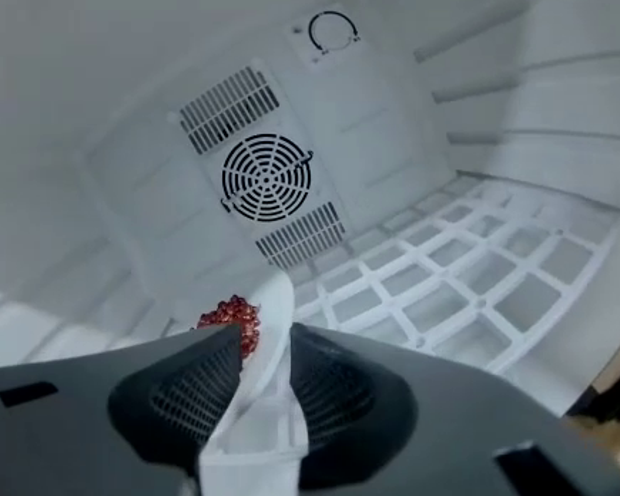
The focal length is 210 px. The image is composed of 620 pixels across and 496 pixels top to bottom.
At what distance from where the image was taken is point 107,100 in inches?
4.17

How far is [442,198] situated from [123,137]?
31.2 cm

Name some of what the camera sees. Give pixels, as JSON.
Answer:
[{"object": "fridge", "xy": [27, 64]}]

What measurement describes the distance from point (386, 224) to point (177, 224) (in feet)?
0.68

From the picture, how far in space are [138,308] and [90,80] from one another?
210 mm

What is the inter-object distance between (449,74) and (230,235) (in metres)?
0.24

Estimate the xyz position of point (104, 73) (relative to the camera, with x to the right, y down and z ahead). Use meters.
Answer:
(-0.144, -0.124, 0.080)

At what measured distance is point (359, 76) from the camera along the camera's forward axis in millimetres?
159

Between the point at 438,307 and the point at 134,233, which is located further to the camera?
the point at 134,233

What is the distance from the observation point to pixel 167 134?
151 millimetres

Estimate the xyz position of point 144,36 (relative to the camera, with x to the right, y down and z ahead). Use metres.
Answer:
(-0.107, -0.143, 0.076)

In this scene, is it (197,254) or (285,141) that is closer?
(285,141)

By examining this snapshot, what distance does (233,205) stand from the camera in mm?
188

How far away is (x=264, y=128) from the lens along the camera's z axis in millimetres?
165

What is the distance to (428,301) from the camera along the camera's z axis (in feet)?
0.37

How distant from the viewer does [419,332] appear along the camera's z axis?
100 mm

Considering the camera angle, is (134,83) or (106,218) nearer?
(134,83)

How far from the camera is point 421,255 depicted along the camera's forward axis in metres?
0.14
